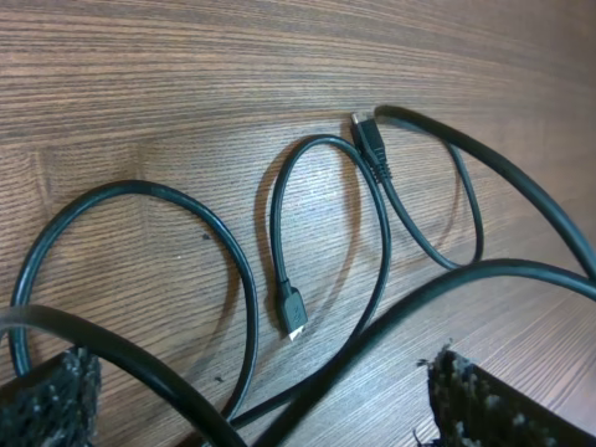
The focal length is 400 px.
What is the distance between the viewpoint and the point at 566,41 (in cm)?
47.2

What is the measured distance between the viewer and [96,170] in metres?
0.153

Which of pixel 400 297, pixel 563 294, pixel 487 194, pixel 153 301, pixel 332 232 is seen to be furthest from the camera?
pixel 563 294

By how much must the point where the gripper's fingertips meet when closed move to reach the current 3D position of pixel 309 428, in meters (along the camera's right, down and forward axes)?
(0.014, 0.087, 0.142)

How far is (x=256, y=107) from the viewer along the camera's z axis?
0.201 meters

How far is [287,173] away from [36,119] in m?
0.116

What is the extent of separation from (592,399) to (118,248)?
731 millimetres

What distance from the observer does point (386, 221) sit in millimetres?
267

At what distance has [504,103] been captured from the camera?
38.0cm

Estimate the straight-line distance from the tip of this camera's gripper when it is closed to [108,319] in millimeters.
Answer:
95

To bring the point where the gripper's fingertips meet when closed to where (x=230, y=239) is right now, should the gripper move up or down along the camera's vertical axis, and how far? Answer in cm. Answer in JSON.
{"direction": "up", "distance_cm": 2.7}

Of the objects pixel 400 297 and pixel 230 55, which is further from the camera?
pixel 400 297

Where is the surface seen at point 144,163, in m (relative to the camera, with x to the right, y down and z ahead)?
(-0.065, -0.025, 0.166)

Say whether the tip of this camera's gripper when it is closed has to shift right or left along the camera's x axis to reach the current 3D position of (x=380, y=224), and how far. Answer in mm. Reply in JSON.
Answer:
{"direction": "right", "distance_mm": 61}

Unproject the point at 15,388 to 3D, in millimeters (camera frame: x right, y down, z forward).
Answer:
(-49, 29, 66)

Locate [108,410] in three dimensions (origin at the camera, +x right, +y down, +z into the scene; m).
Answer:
(-0.078, 0.077, 0.160)

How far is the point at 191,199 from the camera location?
17.8 cm

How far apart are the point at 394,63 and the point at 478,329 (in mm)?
245

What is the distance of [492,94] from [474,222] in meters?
0.114

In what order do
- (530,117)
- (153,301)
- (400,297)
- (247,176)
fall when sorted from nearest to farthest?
(153,301)
(247,176)
(400,297)
(530,117)

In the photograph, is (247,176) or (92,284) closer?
(92,284)

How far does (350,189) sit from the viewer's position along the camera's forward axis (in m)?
0.249

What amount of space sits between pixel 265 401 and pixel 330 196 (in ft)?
0.393

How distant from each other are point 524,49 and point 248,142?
1.116ft

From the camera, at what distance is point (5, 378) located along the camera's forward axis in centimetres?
13.7

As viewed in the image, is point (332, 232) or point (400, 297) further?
point (400, 297)

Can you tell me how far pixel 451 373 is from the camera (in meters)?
0.091
